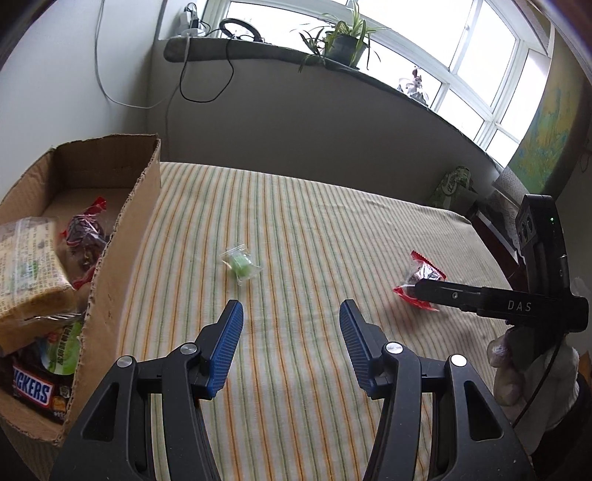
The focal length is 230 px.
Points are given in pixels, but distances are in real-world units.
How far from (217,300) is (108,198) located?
0.17 meters

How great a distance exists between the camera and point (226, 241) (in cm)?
20.0

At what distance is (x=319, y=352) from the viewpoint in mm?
153

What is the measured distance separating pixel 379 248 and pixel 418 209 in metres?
0.18

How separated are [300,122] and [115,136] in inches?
21.09

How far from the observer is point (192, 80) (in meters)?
0.45

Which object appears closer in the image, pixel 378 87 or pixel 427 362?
pixel 427 362

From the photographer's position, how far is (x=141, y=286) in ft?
0.48

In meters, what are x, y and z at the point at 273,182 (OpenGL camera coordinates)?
(-0.024, 0.083, -0.287)

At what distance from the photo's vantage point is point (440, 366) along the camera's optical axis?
2.40 inches

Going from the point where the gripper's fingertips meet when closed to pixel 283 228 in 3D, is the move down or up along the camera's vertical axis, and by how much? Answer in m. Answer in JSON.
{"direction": "up", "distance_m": 0.053}

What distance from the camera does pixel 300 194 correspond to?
0.935ft

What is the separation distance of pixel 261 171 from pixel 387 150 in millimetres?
434

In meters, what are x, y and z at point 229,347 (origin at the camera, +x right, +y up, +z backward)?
(-0.027, -0.045, -0.092)

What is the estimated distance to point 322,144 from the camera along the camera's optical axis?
2.138 feet

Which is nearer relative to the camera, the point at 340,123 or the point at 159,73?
the point at 159,73

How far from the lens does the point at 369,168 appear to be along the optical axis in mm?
733

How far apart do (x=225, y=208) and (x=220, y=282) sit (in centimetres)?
9.1

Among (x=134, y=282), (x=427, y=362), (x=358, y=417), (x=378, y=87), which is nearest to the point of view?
(x=427, y=362)

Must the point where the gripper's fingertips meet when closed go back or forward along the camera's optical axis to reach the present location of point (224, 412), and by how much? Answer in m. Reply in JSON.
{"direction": "back", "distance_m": 0.025}

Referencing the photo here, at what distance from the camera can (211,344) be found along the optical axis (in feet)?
0.26

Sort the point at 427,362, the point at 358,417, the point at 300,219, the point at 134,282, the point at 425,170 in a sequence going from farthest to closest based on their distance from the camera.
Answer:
the point at 425,170, the point at 300,219, the point at 134,282, the point at 358,417, the point at 427,362

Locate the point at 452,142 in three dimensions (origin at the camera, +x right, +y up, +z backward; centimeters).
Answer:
(64.2, 41.5, -67.3)

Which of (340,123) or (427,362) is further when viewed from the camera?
(340,123)

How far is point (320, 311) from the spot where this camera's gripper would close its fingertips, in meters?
0.06

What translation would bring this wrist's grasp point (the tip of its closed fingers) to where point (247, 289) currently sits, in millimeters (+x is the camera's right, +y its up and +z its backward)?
(-35, 1, -44)

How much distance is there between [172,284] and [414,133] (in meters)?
0.83
